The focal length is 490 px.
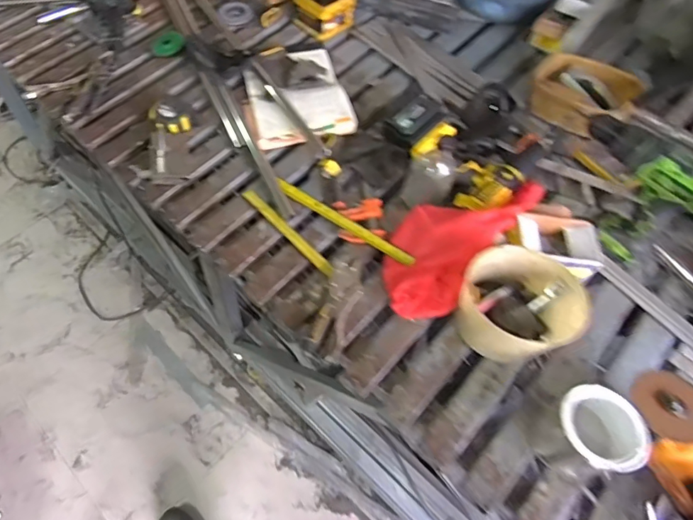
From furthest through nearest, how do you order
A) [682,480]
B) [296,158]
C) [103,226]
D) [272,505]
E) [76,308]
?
[103,226], [76,308], [272,505], [296,158], [682,480]

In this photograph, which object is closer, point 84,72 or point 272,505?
point 84,72

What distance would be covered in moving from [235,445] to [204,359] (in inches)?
11.80

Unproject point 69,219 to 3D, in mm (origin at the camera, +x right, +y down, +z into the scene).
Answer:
(-1125, -161, 1812)

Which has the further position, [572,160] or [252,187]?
[572,160]

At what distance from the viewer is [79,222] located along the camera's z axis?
181.0 centimetres

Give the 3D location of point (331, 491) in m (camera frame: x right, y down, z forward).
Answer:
(-0.056, 0.677, 1.481)

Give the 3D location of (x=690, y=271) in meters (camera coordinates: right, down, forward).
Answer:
(0.565, 0.015, 0.930)

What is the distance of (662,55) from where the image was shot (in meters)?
1.316

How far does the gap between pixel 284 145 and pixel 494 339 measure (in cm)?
55.0

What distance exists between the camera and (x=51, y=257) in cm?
173.0

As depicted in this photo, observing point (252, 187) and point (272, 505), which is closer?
point (252, 187)

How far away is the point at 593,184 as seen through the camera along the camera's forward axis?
1.000m

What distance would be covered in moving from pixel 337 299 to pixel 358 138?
38.7 cm

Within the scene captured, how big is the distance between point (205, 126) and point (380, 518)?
1173 millimetres

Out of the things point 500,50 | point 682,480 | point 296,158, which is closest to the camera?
point 682,480

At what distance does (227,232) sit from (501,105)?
644mm

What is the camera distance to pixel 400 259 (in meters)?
0.879

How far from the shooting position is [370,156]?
99.9cm

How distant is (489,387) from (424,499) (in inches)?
25.63

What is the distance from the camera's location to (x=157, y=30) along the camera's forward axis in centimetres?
115.6

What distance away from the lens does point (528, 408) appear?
2.657 ft

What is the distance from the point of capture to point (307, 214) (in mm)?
930
